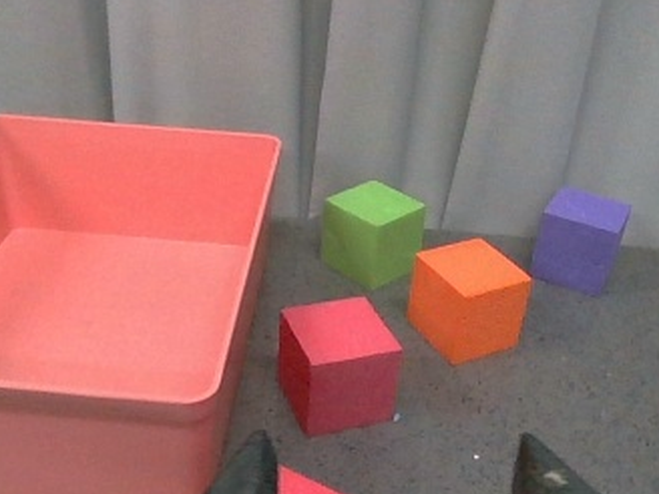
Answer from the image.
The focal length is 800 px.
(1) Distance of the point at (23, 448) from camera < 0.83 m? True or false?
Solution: true
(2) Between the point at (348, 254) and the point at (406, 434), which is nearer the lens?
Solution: Between the point at (406, 434) and the point at (348, 254), the one closer to the camera is the point at (406, 434).
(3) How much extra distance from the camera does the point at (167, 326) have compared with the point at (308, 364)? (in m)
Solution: In this image, the point at (167, 326) is behind the point at (308, 364) by roughly 0.109 m.
